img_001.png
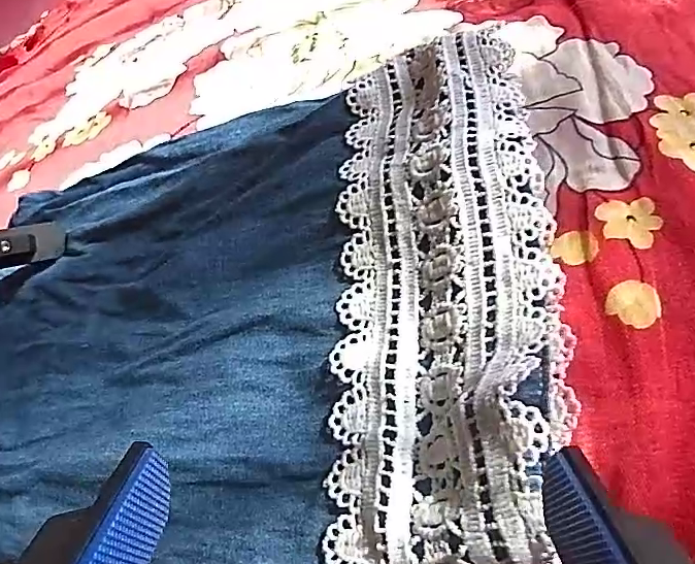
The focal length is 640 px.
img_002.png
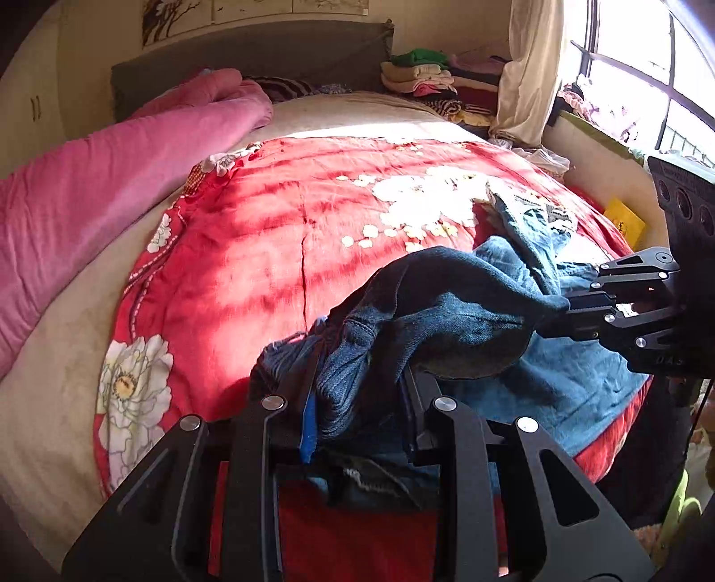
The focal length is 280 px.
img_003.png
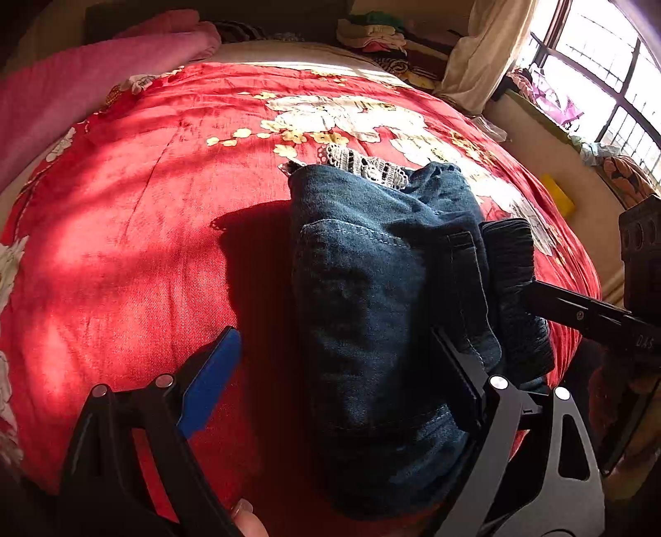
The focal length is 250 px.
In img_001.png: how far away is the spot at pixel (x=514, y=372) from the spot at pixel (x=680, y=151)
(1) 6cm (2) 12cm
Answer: (2)
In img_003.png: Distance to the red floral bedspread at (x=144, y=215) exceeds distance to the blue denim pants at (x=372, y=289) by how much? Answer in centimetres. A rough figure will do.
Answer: 4cm
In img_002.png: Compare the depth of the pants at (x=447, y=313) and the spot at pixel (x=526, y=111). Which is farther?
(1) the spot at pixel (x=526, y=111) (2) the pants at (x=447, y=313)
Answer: (1)
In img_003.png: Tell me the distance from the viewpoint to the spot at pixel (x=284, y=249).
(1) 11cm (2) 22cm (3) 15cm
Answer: (3)
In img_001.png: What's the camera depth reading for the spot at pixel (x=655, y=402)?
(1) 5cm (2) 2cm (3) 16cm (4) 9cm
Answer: (3)
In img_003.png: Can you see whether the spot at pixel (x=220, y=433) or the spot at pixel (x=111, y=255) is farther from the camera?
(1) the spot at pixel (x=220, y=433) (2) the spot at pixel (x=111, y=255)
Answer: (2)
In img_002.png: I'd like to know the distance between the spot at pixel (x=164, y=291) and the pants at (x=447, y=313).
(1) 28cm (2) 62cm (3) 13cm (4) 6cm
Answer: (1)
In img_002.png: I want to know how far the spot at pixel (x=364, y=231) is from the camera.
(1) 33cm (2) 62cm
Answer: (1)
